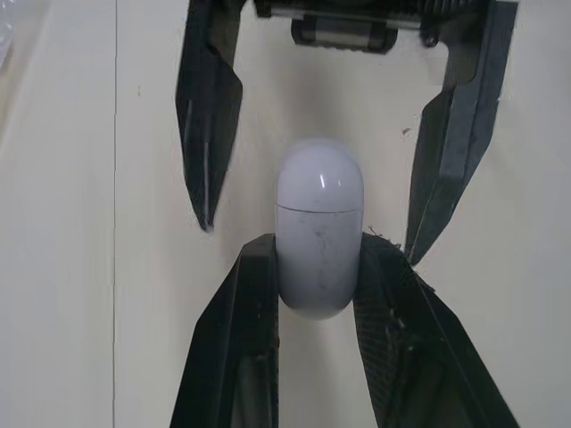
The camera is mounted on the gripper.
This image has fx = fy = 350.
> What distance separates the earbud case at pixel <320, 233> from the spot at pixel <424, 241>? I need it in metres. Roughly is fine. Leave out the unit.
0.04
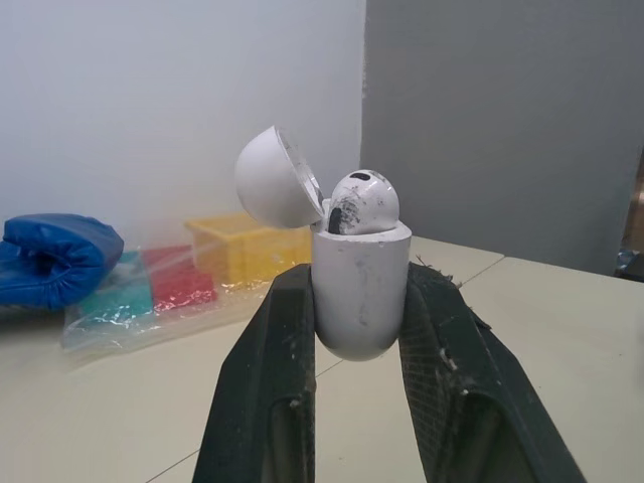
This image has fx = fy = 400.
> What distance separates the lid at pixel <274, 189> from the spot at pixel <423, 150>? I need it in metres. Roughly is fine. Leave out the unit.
0.82
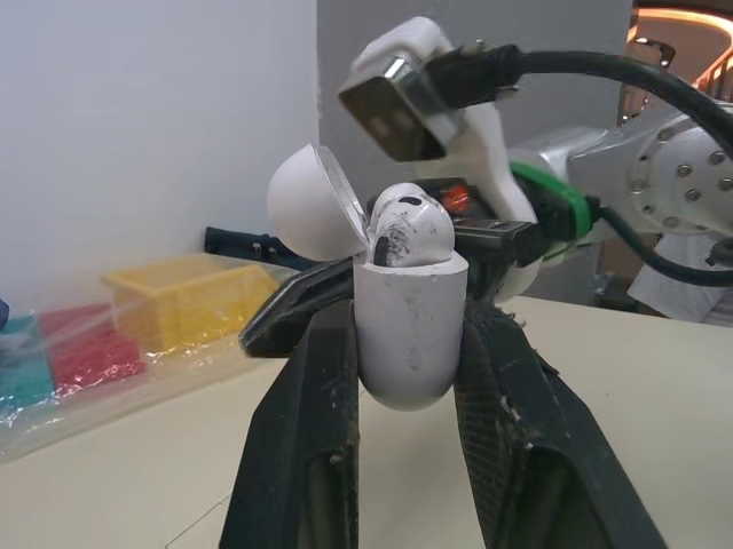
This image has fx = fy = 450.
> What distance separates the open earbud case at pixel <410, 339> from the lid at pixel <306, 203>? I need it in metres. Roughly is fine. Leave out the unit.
0.03
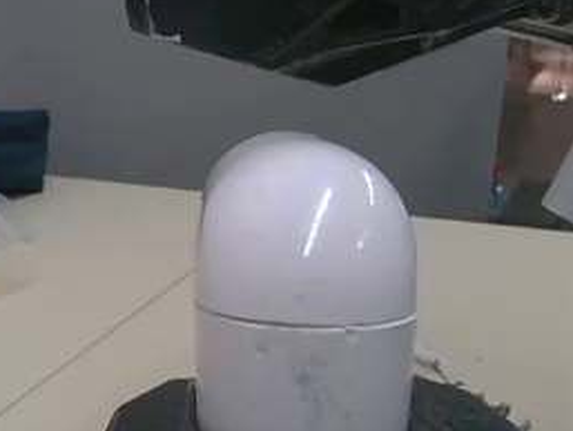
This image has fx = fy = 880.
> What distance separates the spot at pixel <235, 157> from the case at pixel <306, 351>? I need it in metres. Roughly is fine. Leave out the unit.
0.02
